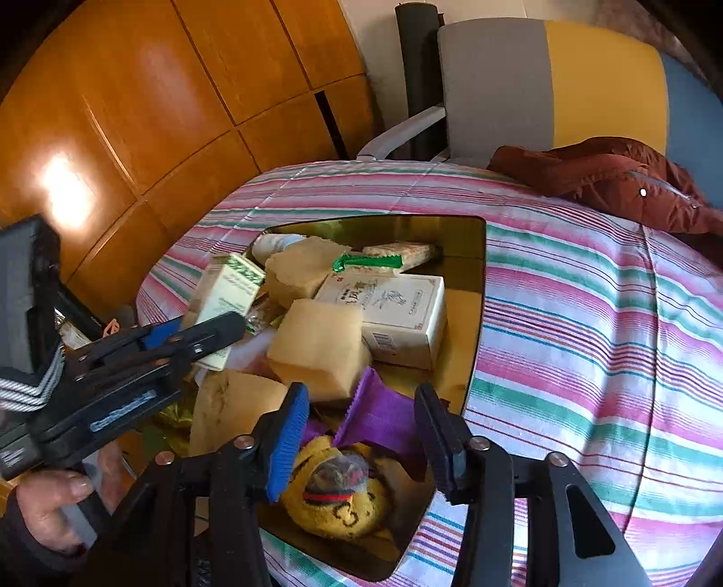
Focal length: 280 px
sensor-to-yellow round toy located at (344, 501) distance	12 centimetres.
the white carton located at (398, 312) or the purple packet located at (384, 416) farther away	The white carton.
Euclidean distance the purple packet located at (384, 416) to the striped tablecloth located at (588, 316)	20 centimetres.
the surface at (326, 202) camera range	43 centimetres.
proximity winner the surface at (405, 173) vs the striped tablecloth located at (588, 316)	The striped tablecloth located at (588, 316).
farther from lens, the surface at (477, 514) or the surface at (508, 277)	The surface at (508, 277).
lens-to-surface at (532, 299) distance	21 centimetres.
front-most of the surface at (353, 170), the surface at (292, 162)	The surface at (353, 170).
